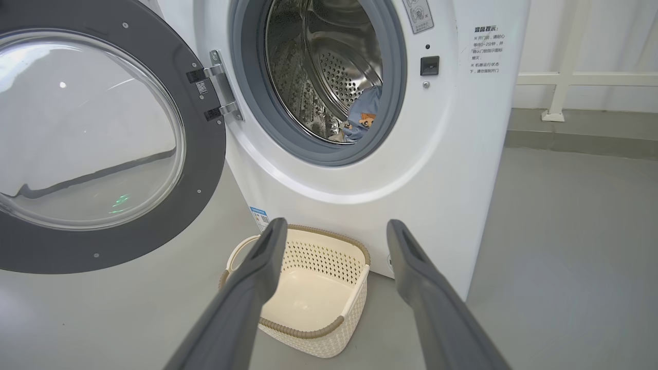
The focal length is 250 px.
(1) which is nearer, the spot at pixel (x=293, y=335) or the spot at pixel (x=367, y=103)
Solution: the spot at pixel (x=293, y=335)
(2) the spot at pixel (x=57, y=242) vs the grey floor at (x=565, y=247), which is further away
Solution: the grey floor at (x=565, y=247)
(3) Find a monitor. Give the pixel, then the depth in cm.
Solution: not in frame
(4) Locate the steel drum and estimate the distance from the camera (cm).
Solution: (x=329, y=66), 64.2 cm
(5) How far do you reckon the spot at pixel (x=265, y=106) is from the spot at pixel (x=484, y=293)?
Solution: around 58.2 cm
